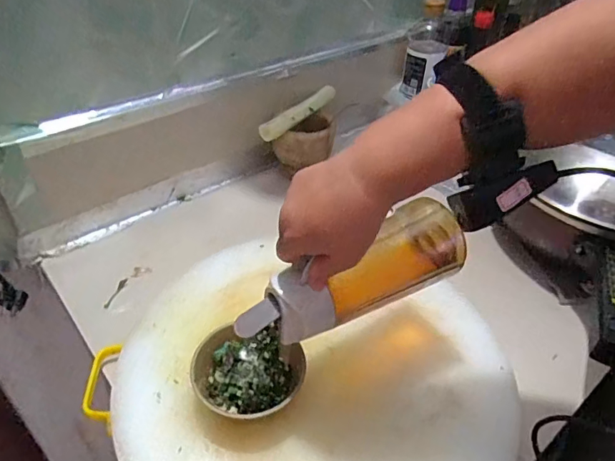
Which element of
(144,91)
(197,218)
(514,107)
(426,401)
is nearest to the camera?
(514,107)

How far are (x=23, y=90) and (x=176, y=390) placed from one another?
401mm

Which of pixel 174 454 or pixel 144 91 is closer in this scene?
pixel 174 454

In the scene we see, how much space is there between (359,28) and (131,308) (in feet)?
2.082

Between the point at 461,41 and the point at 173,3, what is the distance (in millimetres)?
571

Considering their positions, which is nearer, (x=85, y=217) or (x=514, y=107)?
(x=514, y=107)

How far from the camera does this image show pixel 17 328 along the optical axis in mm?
717

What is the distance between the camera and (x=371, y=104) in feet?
3.103

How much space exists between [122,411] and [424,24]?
82.7 cm

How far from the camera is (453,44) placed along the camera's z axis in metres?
0.936

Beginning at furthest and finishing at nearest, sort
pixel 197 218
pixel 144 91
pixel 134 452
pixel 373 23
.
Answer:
1. pixel 373 23
2. pixel 197 218
3. pixel 144 91
4. pixel 134 452

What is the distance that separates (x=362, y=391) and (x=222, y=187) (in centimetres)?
45.6

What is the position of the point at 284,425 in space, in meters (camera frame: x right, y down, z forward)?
(-0.022, 0.187, 0.455)

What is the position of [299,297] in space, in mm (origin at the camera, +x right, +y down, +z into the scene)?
(-6, 55, 391)

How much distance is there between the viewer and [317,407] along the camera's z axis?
468mm

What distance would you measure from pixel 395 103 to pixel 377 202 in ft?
2.268

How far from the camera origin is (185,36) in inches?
26.08

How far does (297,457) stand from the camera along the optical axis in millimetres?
431

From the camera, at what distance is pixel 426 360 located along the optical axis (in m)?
0.515

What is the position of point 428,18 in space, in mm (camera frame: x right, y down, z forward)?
(228, -397, 893)

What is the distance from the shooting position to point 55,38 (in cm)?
56.6

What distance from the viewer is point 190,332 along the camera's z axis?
1.739 feet
